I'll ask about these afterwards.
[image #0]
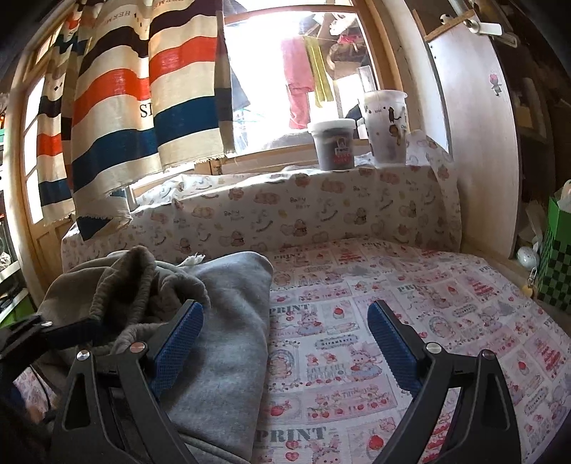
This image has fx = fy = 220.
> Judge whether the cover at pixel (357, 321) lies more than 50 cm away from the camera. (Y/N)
N
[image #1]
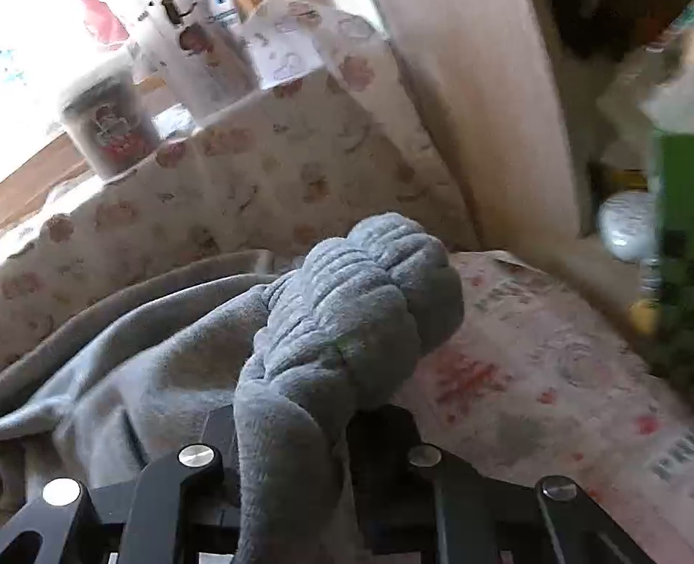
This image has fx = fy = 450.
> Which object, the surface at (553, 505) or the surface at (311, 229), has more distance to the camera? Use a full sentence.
Given the surface at (553, 505) and the surface at (311, 229), the farther one from the lens is the surface at (311, 229).
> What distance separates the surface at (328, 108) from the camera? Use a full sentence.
Measured from the camera, the surface at (328, 108) is 40.7 cm away.
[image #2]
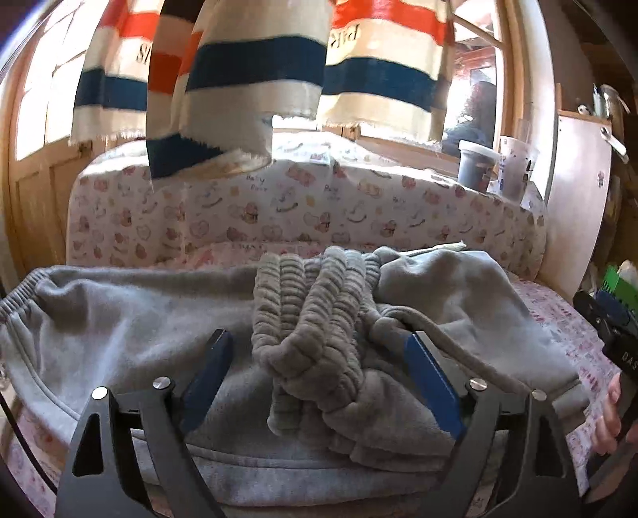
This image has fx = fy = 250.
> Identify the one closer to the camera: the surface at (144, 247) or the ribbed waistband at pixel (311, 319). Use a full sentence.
Of the two, the surface at (144, 247) and the ribbed waistband at pixel (311, 319), the one nearest the camera is the ribbed waistband at pixel (311, 319).
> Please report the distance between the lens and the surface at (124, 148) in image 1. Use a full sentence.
Seen from the camera, the surface at (124, 148) in image 1 lies at a depth of 37.4 cm.
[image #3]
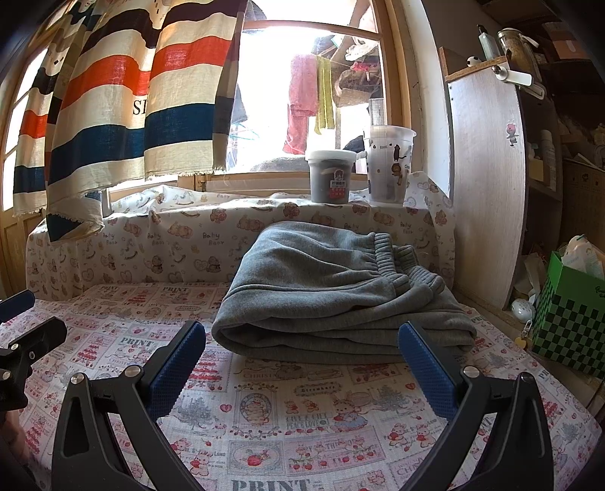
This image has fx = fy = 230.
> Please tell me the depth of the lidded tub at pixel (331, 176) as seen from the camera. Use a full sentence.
From the lens, the lidded tub at pixel (331, 176) is about 42.6 cm away.
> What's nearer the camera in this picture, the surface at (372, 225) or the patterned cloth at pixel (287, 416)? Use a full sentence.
Of the two, the surface at (372, 225) and the patterned cloth at pixel (287, 416), the one nearest the camera is the patterned cloth at pixel (287, 416).
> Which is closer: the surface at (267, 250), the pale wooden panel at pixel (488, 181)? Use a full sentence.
Between the surface at (267, 250) and the pale wooden panel at pixel (488, 181), the one closer to the camera is the surface at (267, 250).
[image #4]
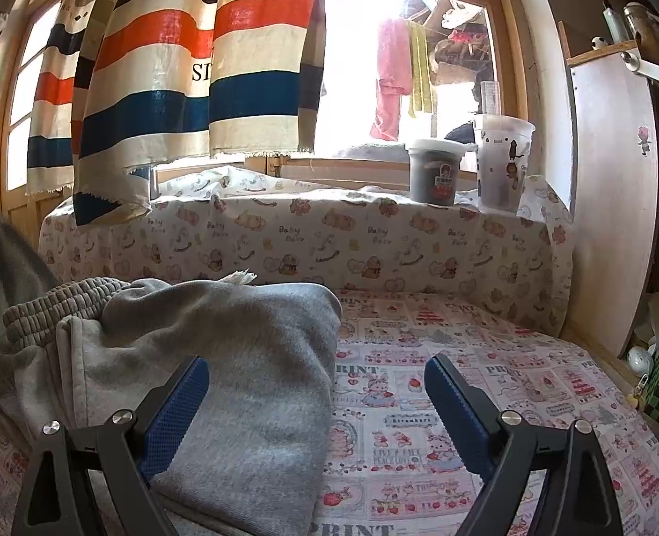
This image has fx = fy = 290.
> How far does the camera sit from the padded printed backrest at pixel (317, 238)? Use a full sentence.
The image puts the padded printed backrest at pixel (317, 238) at a depth of 43.4 cm.
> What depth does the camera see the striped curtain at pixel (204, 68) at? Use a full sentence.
Relative to the camera, the striped curtain at pixel (204, 68) sits at a depth of 36.8 cm.
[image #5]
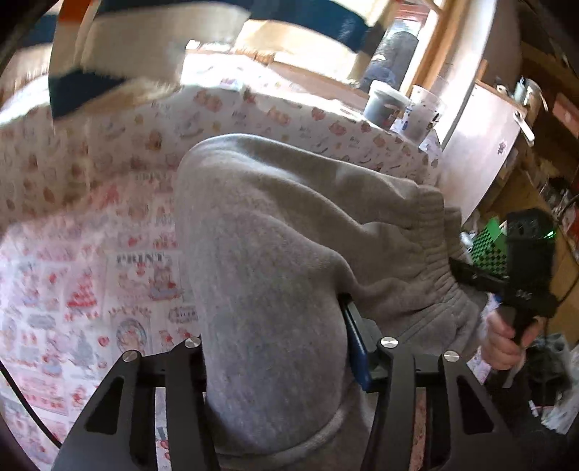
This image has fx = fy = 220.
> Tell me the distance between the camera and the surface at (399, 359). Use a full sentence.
The estimated depth of the surface at (399, 359) from the camera is 6.3 cm.
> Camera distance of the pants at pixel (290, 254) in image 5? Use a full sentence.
In camera coordinates, the pants at pixel (290, 254) in image 5 has a depth of 9.0 cm.
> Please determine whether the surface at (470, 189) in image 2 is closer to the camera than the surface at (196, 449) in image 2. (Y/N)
N
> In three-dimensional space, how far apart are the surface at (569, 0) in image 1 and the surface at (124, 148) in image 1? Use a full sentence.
A string stretched from the surface at (569, 0) in image 1 to the surface at (124, 148) in image 1 would measure 43.9 cm.
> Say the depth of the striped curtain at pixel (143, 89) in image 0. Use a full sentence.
The striped curtain at pixel (143, 89) in image 0 is at a depth of 32.7 cm.
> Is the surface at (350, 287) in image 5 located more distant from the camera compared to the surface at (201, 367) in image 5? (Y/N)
Y
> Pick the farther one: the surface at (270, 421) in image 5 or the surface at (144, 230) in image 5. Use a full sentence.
Checking the surface at (270, 421) in image 5 against the surface at (144, 230) in image 5, the farther from the camera turns out to be the surface at (144, 230) in image 5.
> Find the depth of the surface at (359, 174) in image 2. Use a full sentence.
Measured from the camera, the surface at (359, 174) in image 2 is 38.6 cm away.
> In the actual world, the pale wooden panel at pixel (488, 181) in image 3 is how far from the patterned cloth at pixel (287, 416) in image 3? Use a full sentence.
A string stretched from the pale wooden panel at pixel (488, 181) in image 3 to the patterned cloth at pixel (287, 416) in image 3 would measure 50.2 cm.
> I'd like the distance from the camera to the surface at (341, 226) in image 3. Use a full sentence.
The surface at (341, 226) in image 3 appears at a camera distance of 43.6 cm.
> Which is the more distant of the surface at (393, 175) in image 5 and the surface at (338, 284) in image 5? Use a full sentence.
As for the surface at (393, 175) in image 5 and the surface at (338, 284) in image 5, the farther away is the surface at (393, 175) in image 5.
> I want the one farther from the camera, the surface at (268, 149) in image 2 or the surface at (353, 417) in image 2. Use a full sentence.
Comparing the surface at (268, 149) in image 2 with the surface at (353, 417) in image 2, the object at greater depth is the surface at (268, 149) in image 2.
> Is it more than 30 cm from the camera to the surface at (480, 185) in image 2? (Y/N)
Y
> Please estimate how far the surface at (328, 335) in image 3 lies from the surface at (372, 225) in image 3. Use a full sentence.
In the real scene, the surface at (328, 335) in image 3 and the surface at (372, 225) in image 3 are separated by 27.9 cm, point to point.
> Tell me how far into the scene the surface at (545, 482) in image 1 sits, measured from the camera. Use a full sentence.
The distance from the camera to the surface at (545, 482) in image 1 comes out to 7.2 cm.
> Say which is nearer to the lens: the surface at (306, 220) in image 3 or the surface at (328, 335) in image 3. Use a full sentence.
In the depth comparison of the surface at (306, 220) in image 3 and the surface at (328, 335) in image 3, the closer one is the surface at (328, 335) in image 3.
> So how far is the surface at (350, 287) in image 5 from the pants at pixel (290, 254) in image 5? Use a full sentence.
The direct distance between the surface at (350, 287) in image 5 and the pants at pixel (290, 254) in image 5 works out to 4.1 cm.
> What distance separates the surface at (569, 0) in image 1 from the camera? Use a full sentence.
The distance from the camera to the surface at (569, 0) in image 1 is 30.8 cm.
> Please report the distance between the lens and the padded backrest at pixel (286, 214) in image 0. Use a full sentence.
The estimated depth of the padded backrest at pixel (286, 214) in image 0 from the camera is 43.5 cm.
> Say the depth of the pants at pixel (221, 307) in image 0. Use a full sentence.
Seen from the camera, the pants at pixel (221, 307) in image 0 lies at a depth of 18.5 cm.
